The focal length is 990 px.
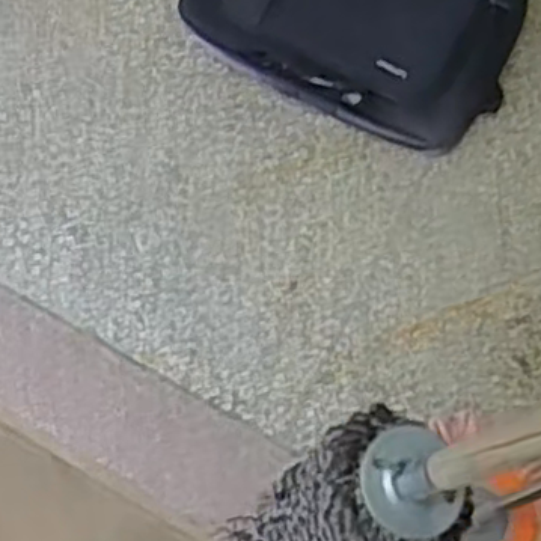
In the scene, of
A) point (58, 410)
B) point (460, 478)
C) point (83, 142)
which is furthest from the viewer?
point (83, 142)

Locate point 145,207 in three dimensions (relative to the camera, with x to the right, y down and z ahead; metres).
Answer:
(-0.158, -0.080, 1.244)

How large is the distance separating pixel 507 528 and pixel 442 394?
0.166m

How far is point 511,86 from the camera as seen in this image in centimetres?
134.4

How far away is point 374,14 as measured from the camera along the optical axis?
4.168 ft

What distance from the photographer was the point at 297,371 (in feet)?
3.885

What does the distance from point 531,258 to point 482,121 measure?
0.199 meters

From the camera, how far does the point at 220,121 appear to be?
1.294 meters

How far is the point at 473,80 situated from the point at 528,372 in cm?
38.2

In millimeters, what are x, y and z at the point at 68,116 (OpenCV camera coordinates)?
(-264, -201, 1279)

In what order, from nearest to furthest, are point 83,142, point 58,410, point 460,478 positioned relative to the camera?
point 460,478 → point 58,410 → point 83,142

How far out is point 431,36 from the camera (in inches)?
49.07

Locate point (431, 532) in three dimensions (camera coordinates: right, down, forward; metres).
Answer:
(0.113, 0.183, 0.712)

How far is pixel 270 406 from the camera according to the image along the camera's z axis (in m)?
1.167

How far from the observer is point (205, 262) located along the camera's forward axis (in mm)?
1227

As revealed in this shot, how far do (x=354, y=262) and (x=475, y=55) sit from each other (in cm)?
31.6

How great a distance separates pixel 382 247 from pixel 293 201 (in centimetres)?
12.7

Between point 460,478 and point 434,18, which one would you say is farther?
point 434,18

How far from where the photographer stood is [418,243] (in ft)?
4.103

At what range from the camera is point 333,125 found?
130.0cm

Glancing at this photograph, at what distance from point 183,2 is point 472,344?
0.590m

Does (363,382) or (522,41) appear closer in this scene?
(363,382)
